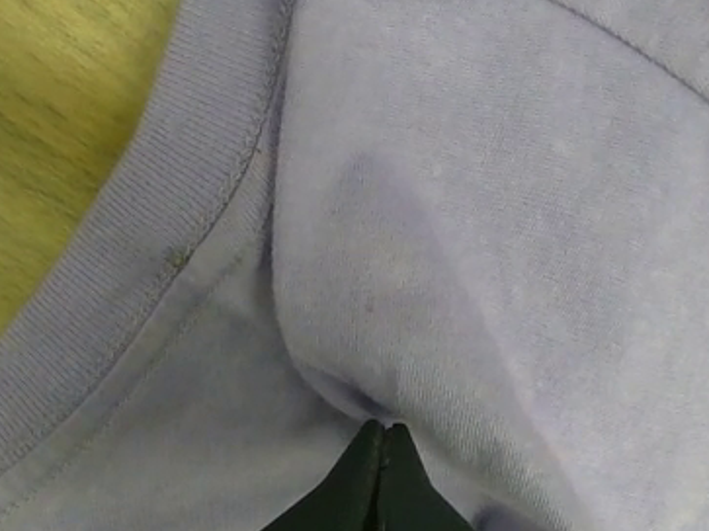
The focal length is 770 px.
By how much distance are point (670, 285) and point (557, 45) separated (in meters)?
0.056

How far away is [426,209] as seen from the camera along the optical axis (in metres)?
0.148

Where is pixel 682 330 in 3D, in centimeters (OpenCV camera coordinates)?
(7.2, 1.4, 16.2)

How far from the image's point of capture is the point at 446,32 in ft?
0.467

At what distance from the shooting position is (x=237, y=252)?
0.143m

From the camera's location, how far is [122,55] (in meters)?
0.136

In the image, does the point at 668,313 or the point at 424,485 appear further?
the point at 668,313

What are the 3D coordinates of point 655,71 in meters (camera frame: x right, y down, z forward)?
(0.059, -0.038, 0.150)

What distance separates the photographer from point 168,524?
6.03 inches

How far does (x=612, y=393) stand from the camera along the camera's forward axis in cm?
16.3

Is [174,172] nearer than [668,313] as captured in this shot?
Yes

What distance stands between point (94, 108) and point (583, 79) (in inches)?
3.52

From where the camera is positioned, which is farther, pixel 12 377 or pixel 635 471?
pixel 635 471

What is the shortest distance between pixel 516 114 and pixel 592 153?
1.8cm

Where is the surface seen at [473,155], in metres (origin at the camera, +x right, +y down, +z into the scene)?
(0.023, -0.021, 0.148)

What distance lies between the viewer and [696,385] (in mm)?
166

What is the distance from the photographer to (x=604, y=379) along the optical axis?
0.162 metres

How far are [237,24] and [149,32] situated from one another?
1.5cm

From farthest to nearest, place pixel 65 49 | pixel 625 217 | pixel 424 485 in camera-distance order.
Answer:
pixel 625 217 → pixel 65 49 → pixel 424 485

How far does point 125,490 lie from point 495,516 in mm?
78

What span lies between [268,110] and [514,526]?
102 millimetres

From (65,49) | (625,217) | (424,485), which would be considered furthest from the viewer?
(625,217)

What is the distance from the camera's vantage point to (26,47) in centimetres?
13.3
